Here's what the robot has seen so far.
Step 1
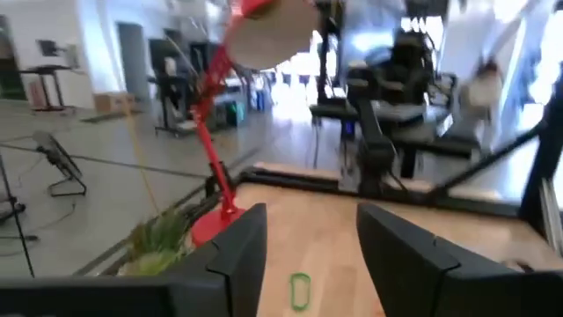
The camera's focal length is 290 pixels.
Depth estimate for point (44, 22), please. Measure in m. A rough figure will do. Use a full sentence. The range from the camera to point (44, 22) is 4.1 m.
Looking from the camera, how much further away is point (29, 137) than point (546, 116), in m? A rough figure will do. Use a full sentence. Point (29, 137) sits deeper in the scene than point (546, 116), by 2.8 m.
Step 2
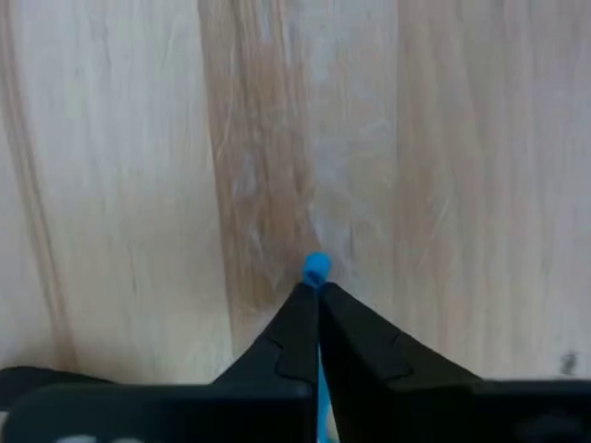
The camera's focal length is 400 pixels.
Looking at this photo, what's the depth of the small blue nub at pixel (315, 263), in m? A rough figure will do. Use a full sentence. Along the camera's viewing axis, the small blue nub at pixel (315, 263) is 0.1 m out.
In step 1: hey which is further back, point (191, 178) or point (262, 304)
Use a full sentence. Out of point (191, 178) and point (262, 304), the one further from the camera is point (191, 178).
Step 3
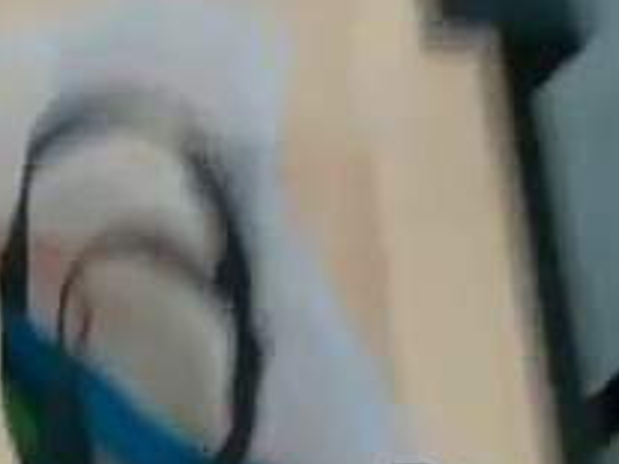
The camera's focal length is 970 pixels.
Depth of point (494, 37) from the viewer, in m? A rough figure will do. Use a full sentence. Point (494, 37) is at a depth of 0.3 m.
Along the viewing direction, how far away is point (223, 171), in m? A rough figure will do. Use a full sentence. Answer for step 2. Relative to the camera, point (223, 171) sits at a depth of 0.1 m.
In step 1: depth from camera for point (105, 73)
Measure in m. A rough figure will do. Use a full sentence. The z-distance from the camera to point (105, 73) is 4.5 m.
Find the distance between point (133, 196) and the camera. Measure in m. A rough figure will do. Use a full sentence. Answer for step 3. The estimated depth of point (133, 196) from the camera is 0.3 m.
